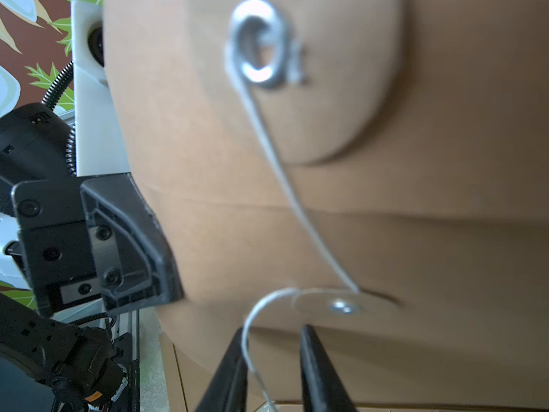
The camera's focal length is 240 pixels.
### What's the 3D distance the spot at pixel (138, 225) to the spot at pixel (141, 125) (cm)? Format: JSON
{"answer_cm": 3.7}

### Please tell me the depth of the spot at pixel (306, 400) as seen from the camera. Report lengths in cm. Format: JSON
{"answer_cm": 8.2}

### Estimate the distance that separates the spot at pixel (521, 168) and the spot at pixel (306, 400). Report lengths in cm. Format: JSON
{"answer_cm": 8.5}

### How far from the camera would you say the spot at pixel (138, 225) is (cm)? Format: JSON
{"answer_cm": 9.0}

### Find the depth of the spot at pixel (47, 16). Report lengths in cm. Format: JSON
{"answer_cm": 42.0}

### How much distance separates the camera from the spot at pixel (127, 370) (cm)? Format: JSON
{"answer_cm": 48.4}

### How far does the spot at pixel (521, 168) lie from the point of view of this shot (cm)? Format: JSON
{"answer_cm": 4.3}

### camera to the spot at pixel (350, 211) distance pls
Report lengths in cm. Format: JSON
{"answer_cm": 5.4}

